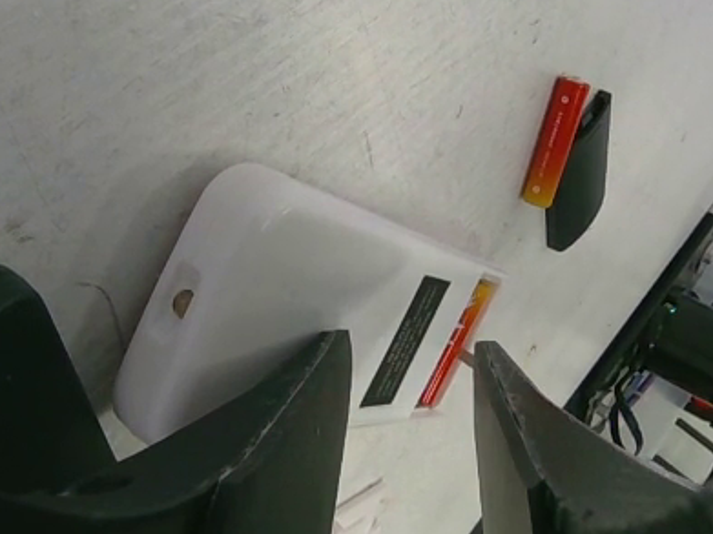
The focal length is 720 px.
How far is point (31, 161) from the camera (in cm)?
10.3
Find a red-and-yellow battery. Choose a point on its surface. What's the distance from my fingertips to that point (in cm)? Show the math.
Where the fingertips would meet: at (408, 351), depth ~ 14.9 cm
Red-and-yellow battery: at (568, 101), depth ~ 22.7 cm
Forward = object depth - fingertip depth = 22.7 - 14.9 = 7.8 cm
Right of the fingertips ~ 4.8 cm
Down from the fingertips ~ -7.0 cm
Distance = sqrt(forward**2 + right**2 + down**2) = sqrt(7.8**2 + 4.8**2 + (-7.0)**2) = 11.5 cm
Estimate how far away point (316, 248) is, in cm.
13.9
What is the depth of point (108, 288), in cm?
12.3
